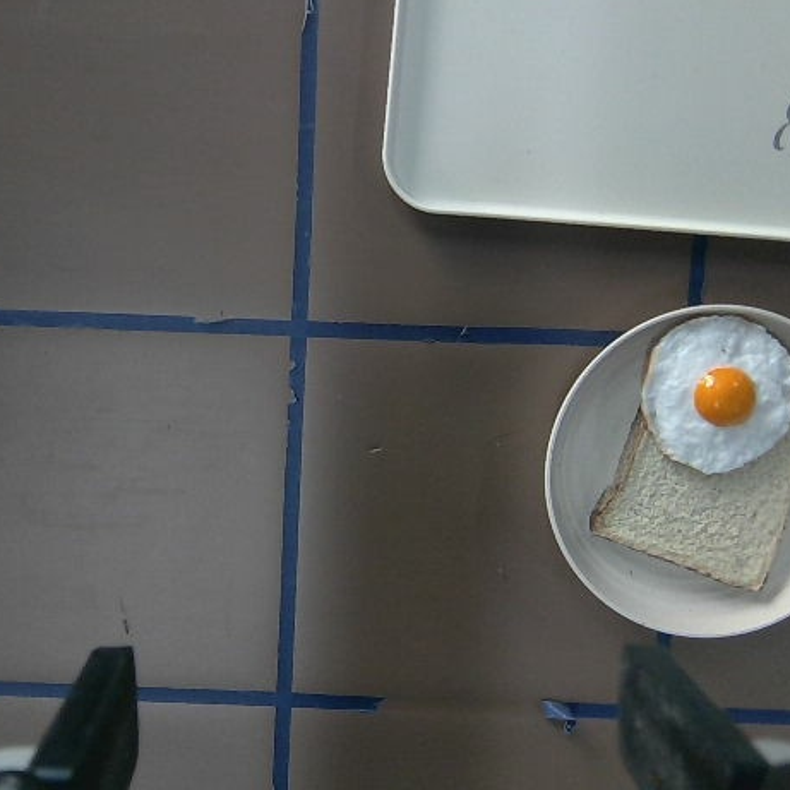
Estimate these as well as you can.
Determine whether the tray at (626, 96) is within 200mm of the end-effector fingertips. Yes or no? no
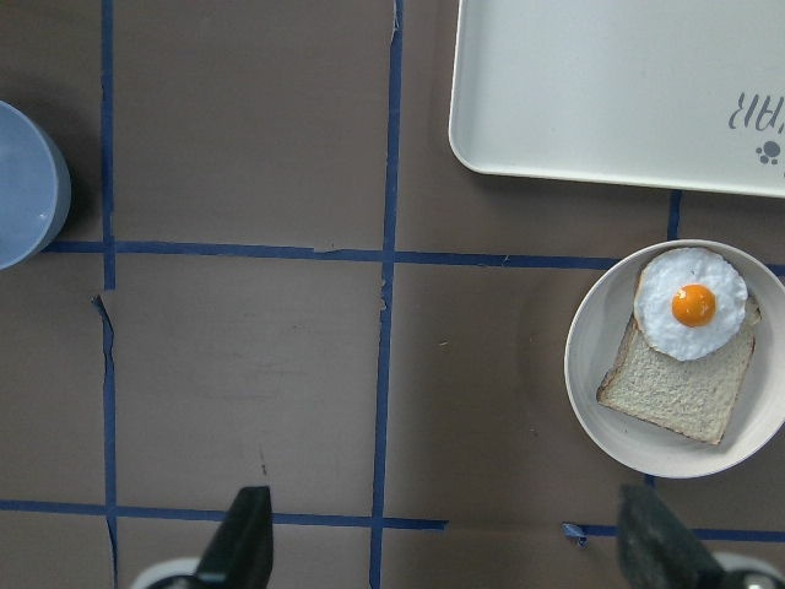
Determine whether the tray at (639, 92) is within 1000mm of the end-effector fingertips. Yes or no? yes
